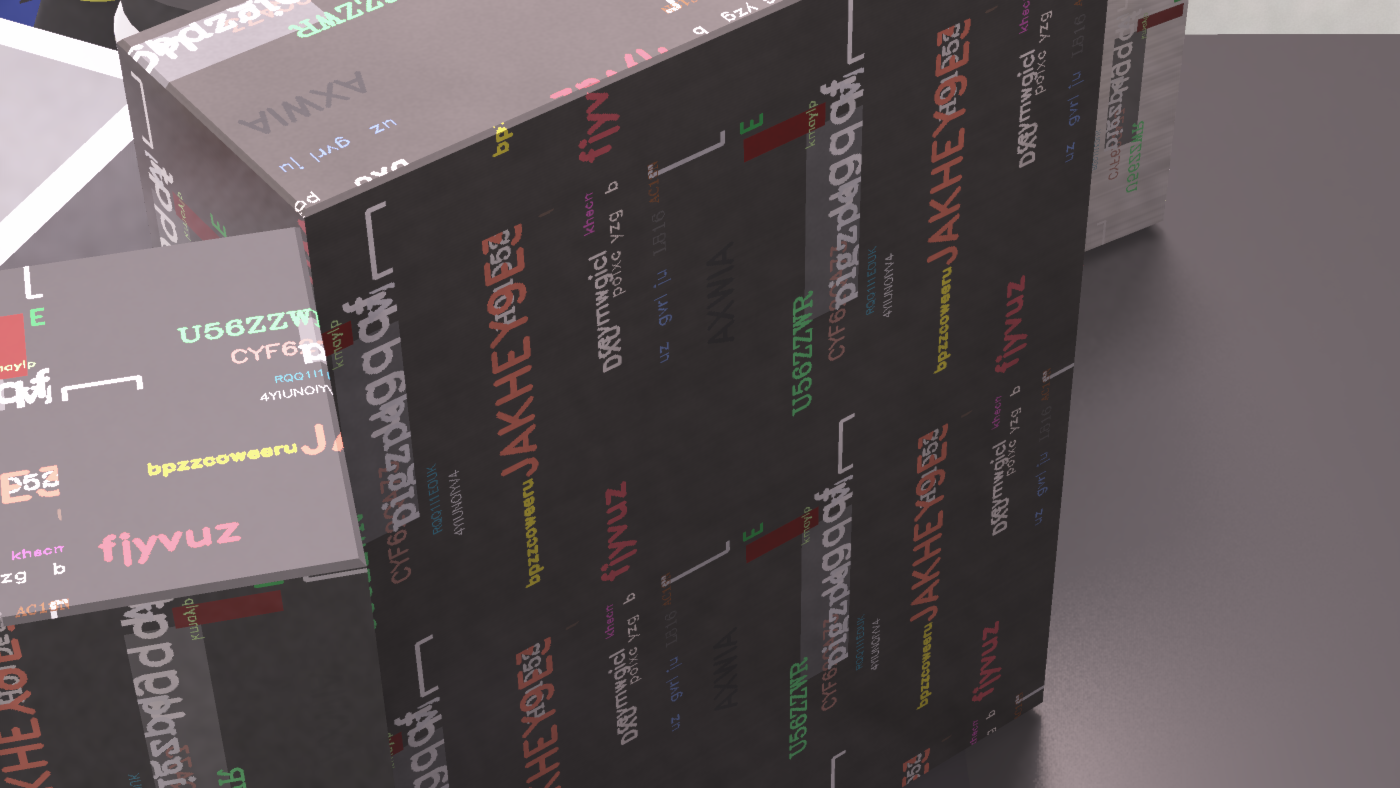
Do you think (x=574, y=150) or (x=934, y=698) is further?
(x=934, y=698)

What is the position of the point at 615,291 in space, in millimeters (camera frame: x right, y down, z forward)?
(-13, -16, 457)

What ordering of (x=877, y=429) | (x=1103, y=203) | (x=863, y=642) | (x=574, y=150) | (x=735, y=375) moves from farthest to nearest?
(x=1103, y=203), (x=863, y=642), (x=877, y=429), (x=735, y=375), (x=574, y=150)

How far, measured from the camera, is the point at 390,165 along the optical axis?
416mm

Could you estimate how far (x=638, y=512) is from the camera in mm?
492

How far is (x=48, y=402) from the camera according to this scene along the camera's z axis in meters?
0.372

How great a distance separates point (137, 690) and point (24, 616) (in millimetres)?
19

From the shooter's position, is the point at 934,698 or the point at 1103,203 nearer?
the point at 934,698

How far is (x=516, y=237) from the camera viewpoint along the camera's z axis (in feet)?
1.433

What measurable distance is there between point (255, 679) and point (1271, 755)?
30.4 cm

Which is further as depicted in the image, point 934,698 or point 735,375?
point 934,698

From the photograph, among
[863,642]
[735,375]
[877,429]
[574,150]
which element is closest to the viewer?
[574,150]

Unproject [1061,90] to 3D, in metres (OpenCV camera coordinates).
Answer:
(0.063, -0.053, 0.502)

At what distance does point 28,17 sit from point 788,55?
310 mm

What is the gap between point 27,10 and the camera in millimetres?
703

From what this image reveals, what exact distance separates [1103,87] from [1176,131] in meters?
0.080

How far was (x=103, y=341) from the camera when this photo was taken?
1.251 ft

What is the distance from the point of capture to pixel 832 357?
1.647 ft

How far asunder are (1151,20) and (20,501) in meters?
0.397

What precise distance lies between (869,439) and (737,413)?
0.037 m

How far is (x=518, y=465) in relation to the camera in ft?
1.527

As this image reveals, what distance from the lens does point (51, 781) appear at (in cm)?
36.2

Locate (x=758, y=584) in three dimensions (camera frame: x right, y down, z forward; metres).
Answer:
(0.011, 0.035, 0.525)
